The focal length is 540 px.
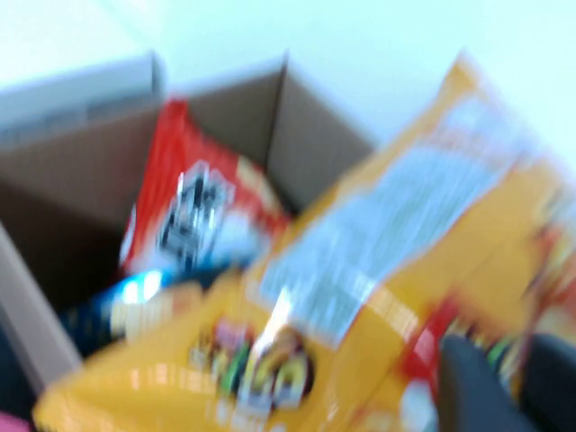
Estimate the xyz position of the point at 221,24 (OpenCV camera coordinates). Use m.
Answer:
(-0.061, -0.191, 0.517)

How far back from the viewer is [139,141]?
37.6 centimetres

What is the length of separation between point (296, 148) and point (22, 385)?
0.883 feet

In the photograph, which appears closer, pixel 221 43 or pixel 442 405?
pixel 442 405

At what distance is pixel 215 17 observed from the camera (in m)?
0.520

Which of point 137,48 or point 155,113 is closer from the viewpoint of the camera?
point 155,113

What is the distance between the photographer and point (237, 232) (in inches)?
13.28

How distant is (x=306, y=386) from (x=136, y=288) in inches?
4.71

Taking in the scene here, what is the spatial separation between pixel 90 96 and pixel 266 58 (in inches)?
8.85

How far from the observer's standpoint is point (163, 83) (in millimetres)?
628

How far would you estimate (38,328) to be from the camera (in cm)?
25.4

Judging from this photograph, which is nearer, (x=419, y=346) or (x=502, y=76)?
(x=419, y=346)

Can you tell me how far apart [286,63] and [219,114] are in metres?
0.083

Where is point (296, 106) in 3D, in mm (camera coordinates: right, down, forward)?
(8, -100, 451)

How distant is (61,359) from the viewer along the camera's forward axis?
0.238 metres

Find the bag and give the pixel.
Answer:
[359,269]

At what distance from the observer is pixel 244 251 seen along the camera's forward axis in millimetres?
333

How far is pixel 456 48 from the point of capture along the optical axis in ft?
1.142
